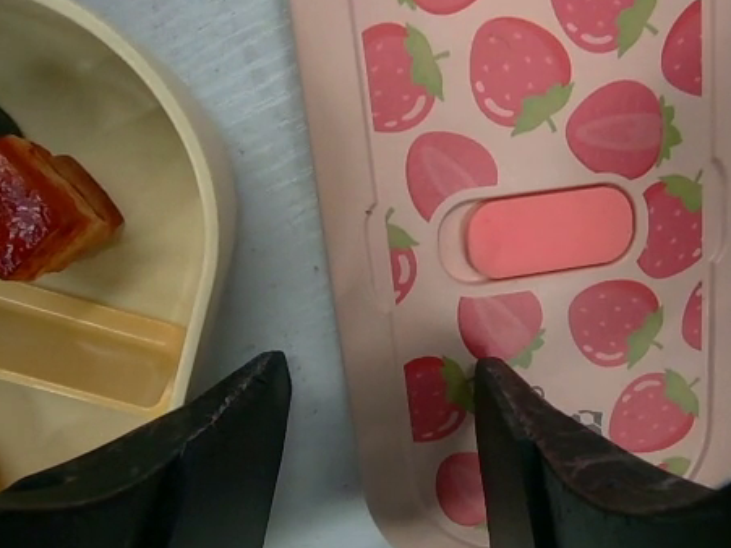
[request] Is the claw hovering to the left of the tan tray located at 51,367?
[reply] No.
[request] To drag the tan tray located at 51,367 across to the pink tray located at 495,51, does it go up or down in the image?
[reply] up
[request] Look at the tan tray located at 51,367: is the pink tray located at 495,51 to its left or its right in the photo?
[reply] right
